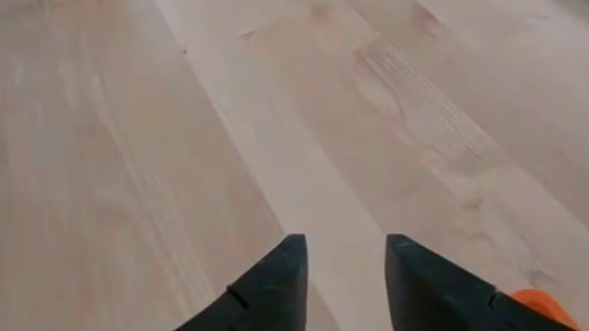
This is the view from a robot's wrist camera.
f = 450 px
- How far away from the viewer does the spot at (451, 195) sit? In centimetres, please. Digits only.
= 25.4
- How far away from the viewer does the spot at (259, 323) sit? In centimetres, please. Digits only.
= 6.3
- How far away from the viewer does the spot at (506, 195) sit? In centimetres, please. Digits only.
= 25.0
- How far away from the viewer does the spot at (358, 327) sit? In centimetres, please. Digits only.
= 21.4
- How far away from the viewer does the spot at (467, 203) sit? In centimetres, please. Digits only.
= 25.0
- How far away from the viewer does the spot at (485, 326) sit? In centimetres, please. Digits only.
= 6.2
